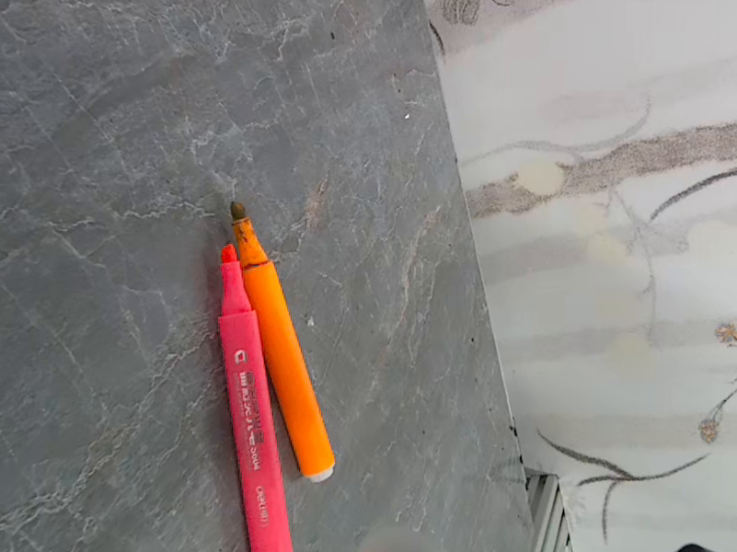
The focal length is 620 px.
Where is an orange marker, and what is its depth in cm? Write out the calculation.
Location: (290, 376)
Endpoints: (237, 203), (321, 480)
Span in the image = √((321 - 237)² + (480 - 203)²) = 289 px
Physical span ≈ 12.0 cm
Depth = focal length × physical span / span in the image = 620 × 12.0 / 289 = 25.7 cm
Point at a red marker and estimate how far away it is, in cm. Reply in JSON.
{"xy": [240, 338], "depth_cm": 24.3}
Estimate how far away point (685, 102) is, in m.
0.559
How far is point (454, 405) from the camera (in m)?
0.464
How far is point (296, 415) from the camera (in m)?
0.268
